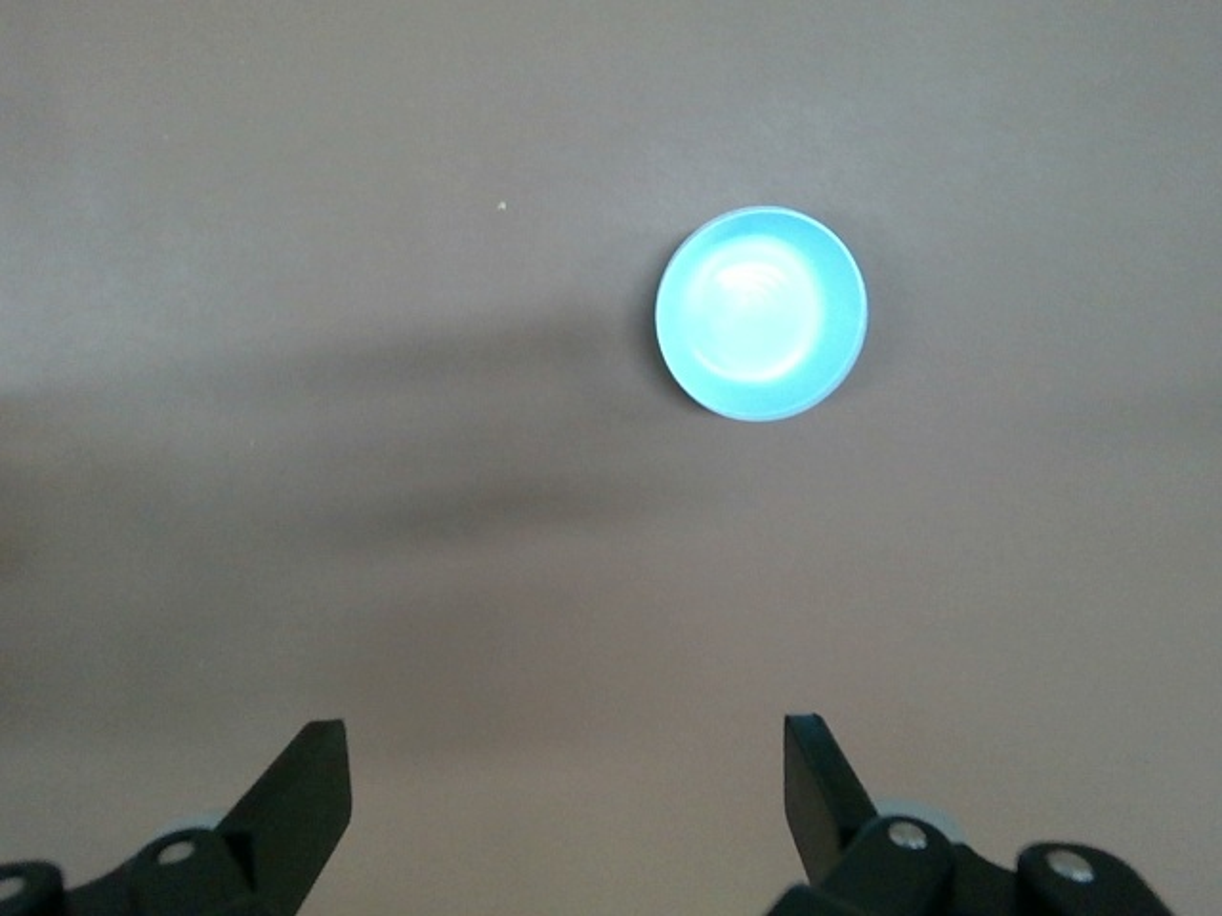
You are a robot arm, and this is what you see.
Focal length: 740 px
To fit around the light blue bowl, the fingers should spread 12 centimetres.
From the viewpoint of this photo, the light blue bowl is 45 centimetres away.
